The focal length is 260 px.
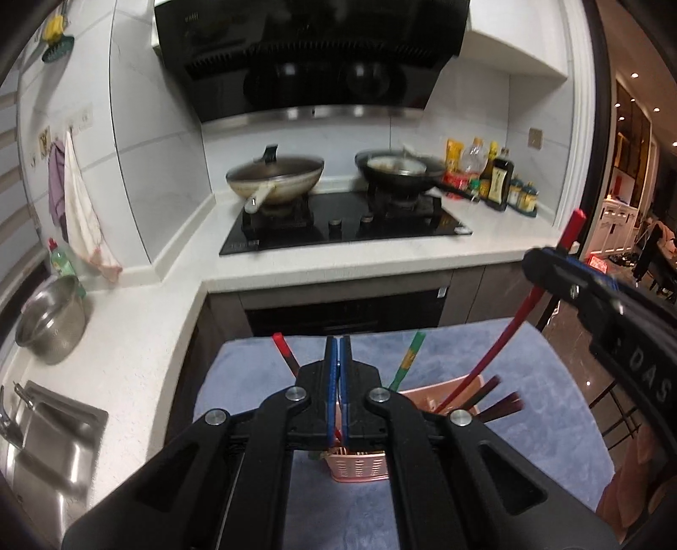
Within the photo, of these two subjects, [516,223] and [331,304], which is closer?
[331,304]

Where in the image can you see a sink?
[47, 449]

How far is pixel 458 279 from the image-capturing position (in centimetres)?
71.5

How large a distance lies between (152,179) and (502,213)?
1.247m

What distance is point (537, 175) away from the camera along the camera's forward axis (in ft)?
2.834

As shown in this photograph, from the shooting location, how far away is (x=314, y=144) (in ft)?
3.184

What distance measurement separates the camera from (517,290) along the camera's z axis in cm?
79.7

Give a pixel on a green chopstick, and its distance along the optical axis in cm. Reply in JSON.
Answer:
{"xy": [408, 360], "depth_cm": 22.3}

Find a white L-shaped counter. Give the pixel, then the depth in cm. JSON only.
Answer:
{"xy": [140, 322], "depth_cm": 45.6}

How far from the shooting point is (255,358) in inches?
18.41

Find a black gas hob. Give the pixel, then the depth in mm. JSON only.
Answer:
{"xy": [339, 224], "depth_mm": 723}

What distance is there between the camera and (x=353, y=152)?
1012 millimetres

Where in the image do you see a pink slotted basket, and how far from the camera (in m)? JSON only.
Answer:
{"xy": [360, 466], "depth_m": 0.226}

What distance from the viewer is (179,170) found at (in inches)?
27.59

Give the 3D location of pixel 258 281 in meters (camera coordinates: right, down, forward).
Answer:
(-0.192, 0.015, 0.609)

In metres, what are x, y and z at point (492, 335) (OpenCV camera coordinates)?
(0.325, 0.128, 0.469)

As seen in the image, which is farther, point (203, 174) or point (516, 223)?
point (203, 174)

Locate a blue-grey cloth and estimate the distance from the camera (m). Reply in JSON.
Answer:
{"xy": [254, 372], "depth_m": 0.439}

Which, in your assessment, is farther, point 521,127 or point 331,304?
point 521,127

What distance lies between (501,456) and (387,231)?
73.3 centimetres

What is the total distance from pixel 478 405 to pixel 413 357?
0.246m

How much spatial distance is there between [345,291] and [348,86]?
71.5 cm

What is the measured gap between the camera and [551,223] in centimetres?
82.8
